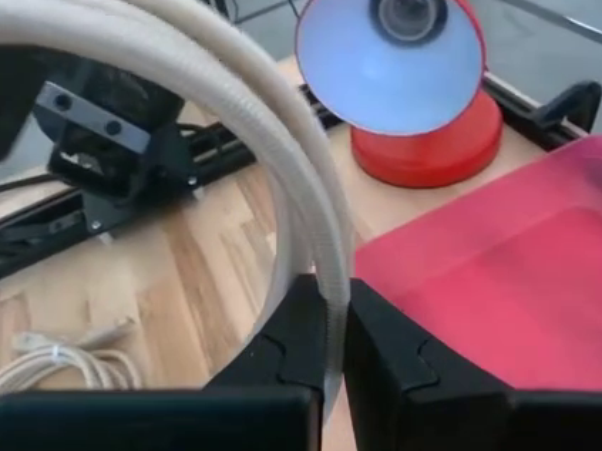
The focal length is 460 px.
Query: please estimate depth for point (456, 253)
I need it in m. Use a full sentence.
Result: Looking through the camera, point (456, 253) is about 0.373 m away.
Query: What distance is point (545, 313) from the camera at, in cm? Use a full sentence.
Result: The camera is separated from point (545, 313) by 33.6 cm.
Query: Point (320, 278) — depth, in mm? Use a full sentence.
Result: Point (320, 278) appears at a camera distance of 92 mm.
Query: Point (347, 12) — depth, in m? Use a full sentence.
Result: In this image, the depth of point (347, 12) is roughly 0.323 m.
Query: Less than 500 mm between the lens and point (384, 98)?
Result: Yes
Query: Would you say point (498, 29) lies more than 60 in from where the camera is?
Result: Yes
